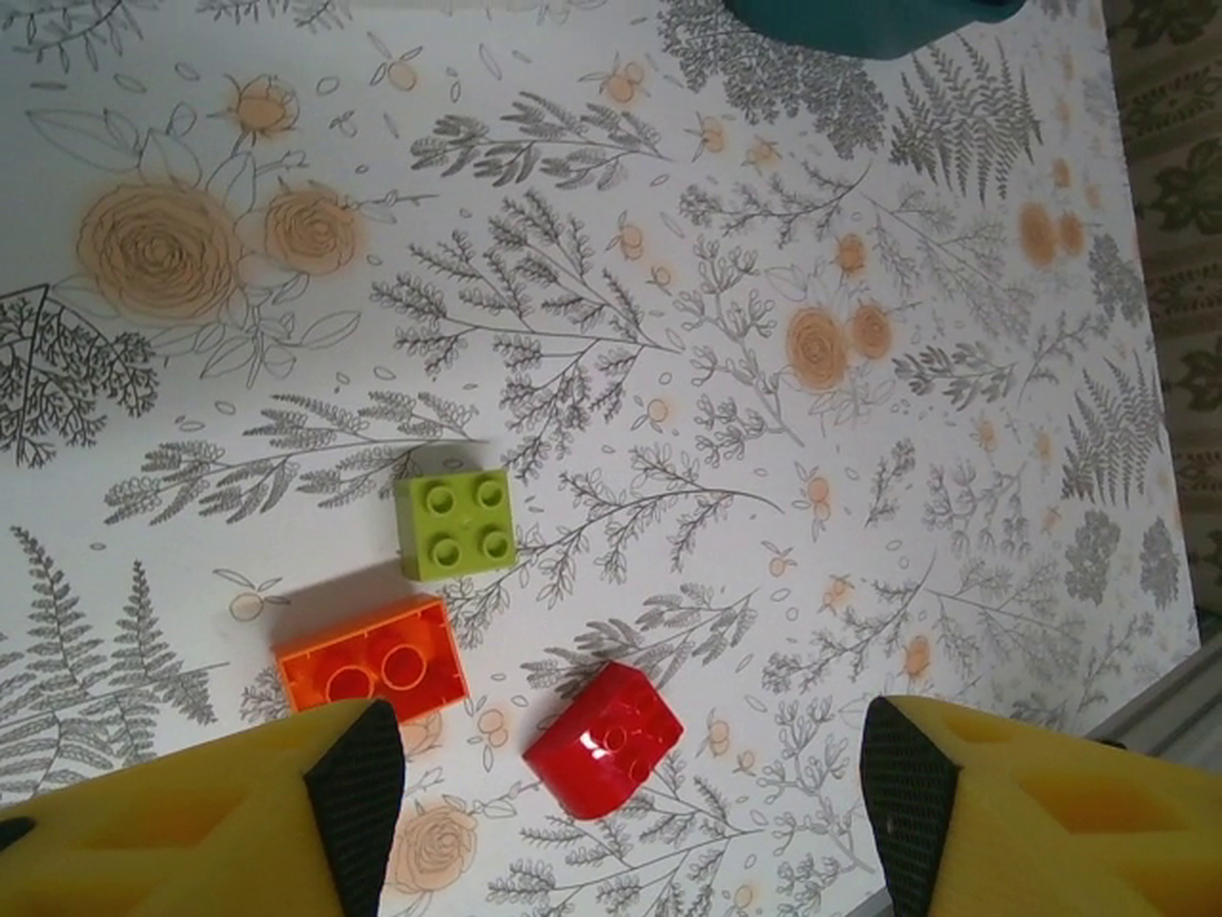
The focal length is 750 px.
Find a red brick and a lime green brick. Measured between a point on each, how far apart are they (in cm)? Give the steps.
Red brick: pixel (606, 738), depth: about 25.1 cm
Lime green brick: pixel (455, 522), depth: about 23.0 cm
Offset across the image: about 8.8 cm
Depth offset = 25.1 - 23.0 = 2.1 cm
Distance = sqrt(offset across the image^2 + depth offset^2) = sqrt(8.8^2 + 2.1^2) = 9.0 cm
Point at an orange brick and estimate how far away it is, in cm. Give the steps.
Pixel: (373, 660)
Edge pixels: (289, 700), (454, 645)
Size in pixels = sqrt((454 - 289)^2 + (700 - 645)^2) = 174 px
True size: about 4.7 cm
Distance from the camera = focal length * true size / size in pixels = 750 * 4.7 / 174 = 20.3 cm
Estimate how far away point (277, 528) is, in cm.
22.0
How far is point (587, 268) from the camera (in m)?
0.283
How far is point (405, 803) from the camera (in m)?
0.235
